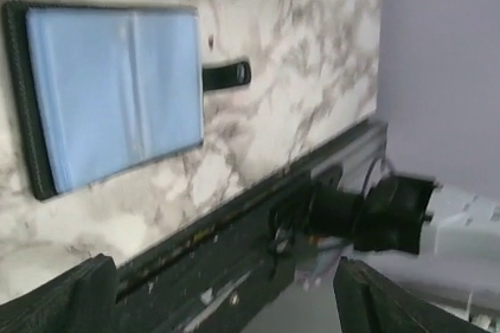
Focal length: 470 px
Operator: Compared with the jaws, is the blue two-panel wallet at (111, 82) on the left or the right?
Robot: It's left for the blue two-panel wallet at (111, 82).
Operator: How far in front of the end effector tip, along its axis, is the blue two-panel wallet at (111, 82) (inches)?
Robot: The blue two-panel wallet at (111, 82) is 6.5 in ahead.
